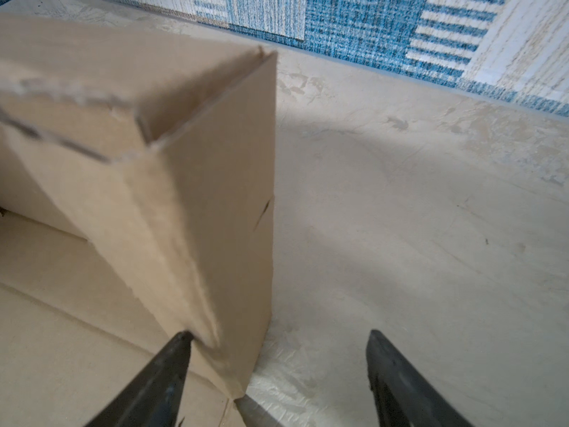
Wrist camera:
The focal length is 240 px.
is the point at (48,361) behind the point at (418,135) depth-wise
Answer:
no
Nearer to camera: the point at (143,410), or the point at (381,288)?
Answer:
the point at (143,410)
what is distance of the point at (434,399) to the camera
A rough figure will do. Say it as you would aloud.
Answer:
sixty-five millimetres
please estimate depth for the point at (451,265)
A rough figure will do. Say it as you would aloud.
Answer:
one hundred eighty-nine millimetres
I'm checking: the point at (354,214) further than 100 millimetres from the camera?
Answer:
yes
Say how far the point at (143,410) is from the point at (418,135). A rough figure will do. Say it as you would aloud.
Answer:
two hundred eighty-three millimetres
